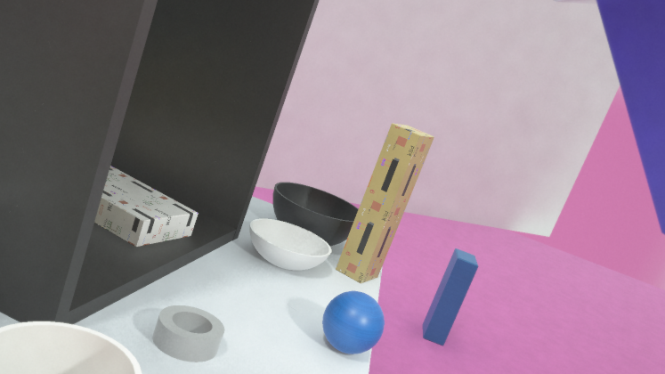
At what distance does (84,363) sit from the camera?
0.320 m

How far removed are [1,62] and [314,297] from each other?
14.90 inches

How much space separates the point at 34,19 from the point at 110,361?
0.789ft

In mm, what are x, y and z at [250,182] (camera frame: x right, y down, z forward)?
(-94, -5, 751)

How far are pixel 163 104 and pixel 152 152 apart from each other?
5.9 cm

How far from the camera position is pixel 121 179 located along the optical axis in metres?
0.701

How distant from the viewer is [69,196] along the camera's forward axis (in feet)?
1.449

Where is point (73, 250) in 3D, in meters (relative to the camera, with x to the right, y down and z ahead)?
(-0.176, 0.043, 0.447)

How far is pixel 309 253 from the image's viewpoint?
2.567 ft

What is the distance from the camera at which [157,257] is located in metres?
0.613

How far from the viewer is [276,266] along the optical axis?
29.04 inches

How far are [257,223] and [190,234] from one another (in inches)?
3.91

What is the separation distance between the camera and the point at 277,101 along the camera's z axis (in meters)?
0.730

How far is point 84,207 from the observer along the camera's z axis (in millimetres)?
440

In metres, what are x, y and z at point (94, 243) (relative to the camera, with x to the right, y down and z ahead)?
(-0.215, 0.051, 0.596)

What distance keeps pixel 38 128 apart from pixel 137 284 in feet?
0.583

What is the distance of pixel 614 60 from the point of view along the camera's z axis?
0.200 meters
